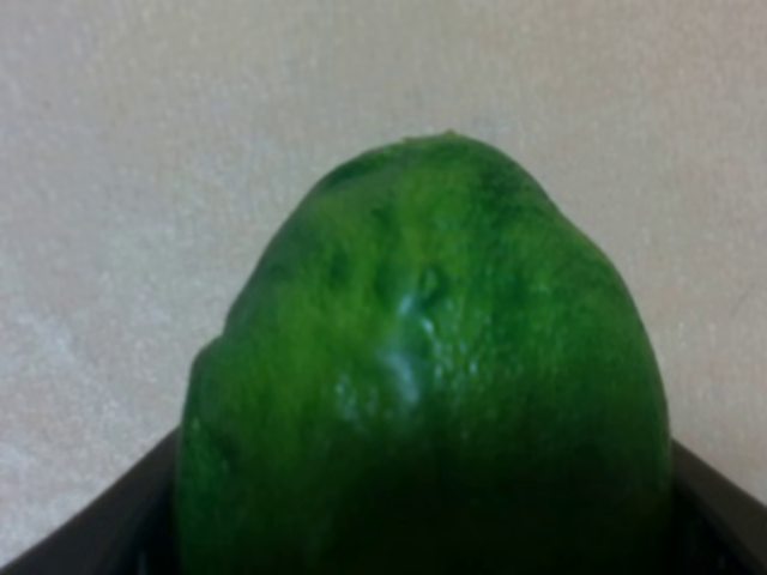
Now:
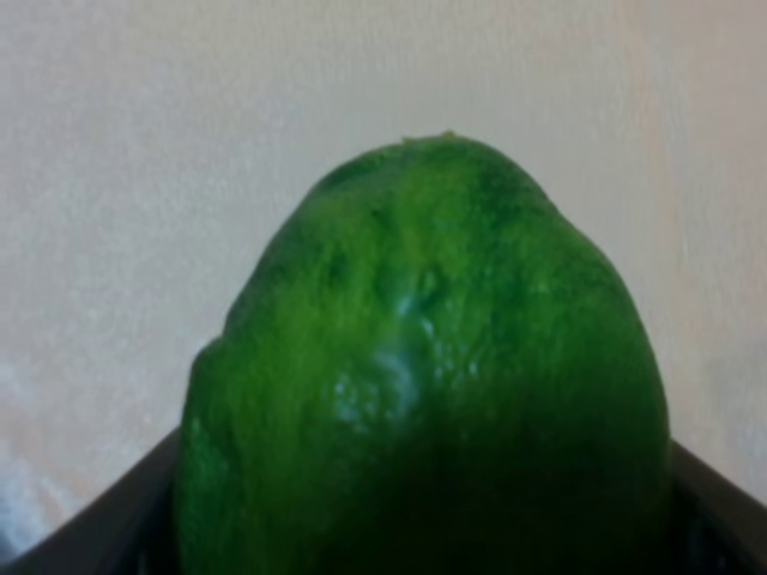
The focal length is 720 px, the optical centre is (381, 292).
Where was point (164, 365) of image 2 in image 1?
out of view
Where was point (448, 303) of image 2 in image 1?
moved
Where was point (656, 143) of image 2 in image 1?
out of view
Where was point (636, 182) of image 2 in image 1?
out of view
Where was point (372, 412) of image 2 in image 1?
moved
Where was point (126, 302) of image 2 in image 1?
out of view
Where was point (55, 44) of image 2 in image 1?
out of view
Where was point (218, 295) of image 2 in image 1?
[93, 233]
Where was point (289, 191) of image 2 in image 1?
[223, 48]
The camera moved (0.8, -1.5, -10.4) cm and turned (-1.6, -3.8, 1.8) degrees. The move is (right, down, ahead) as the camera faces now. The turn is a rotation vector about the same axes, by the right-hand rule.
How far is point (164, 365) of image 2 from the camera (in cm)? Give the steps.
Same point in image 1: out of view, so can't triangulate
Depth ~ 25.8 cm
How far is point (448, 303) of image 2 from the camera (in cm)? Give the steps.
Same point in image 1: it moved, so can't triangulate
Depth ~ 7.7 cm
